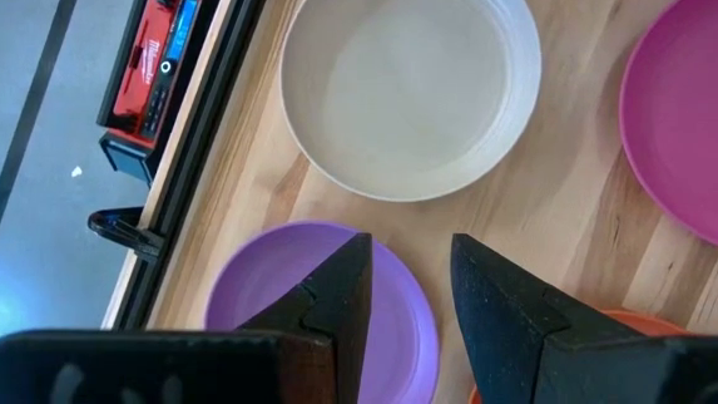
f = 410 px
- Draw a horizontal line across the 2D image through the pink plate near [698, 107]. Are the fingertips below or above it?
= below
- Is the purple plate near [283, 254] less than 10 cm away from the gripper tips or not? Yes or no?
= no
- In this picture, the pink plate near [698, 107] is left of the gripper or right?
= right
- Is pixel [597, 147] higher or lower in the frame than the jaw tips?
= higher
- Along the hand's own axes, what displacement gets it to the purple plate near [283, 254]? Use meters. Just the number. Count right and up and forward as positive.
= (-0.092, -0.118, 0.202)
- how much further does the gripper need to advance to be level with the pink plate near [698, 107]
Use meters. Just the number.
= 0.193
